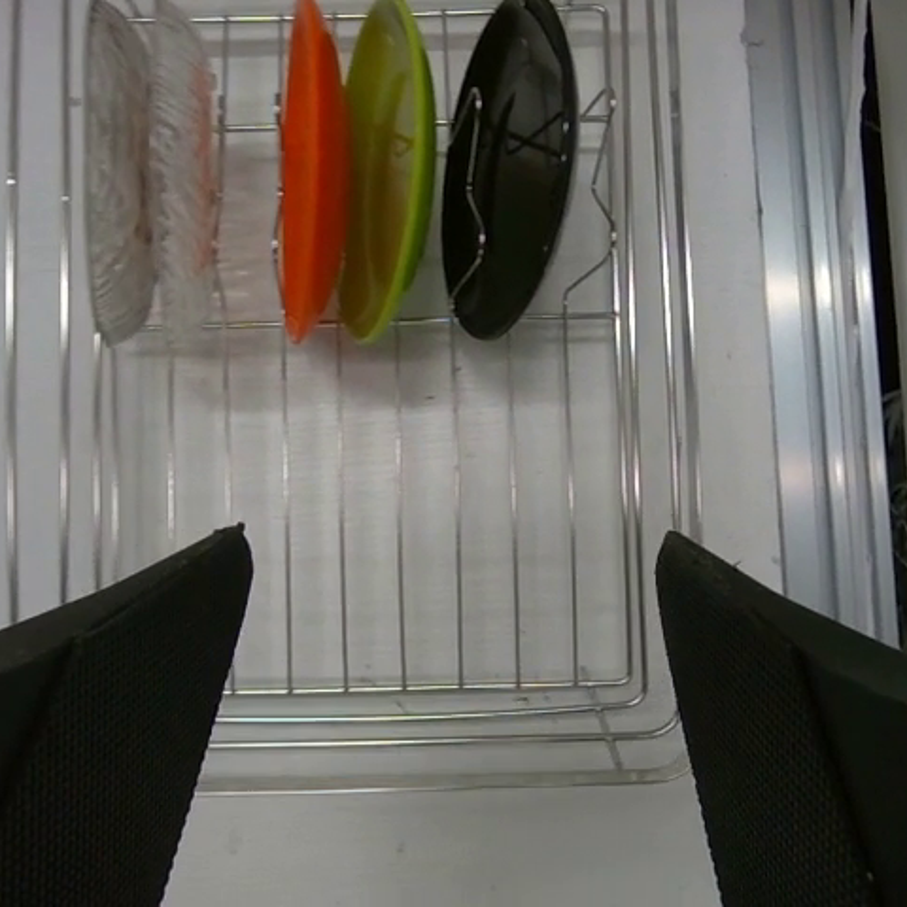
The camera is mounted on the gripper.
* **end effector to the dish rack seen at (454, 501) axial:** 16.4 centimetres
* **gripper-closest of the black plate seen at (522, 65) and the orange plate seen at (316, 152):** the orange plate
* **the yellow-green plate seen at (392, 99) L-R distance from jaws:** left: 3.3 centimetres
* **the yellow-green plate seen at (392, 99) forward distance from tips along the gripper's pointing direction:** 23.1 centimetres
